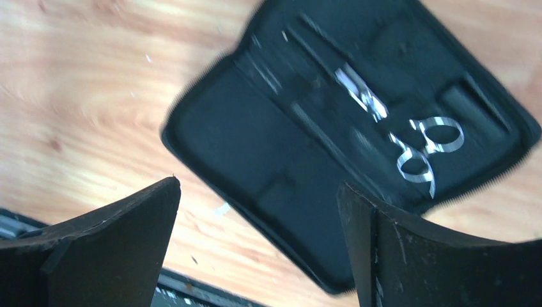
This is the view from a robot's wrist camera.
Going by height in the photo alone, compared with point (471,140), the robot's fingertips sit lower.
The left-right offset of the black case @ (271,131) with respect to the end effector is 9 millimeters right.
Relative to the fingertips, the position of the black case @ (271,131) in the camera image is higher.
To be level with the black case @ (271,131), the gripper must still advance 84 millimeters.
